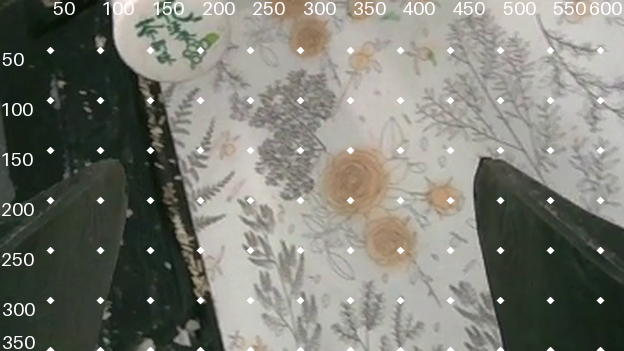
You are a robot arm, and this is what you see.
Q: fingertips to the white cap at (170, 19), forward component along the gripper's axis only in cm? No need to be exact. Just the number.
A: 4
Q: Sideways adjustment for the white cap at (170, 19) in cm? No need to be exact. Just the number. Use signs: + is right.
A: -3
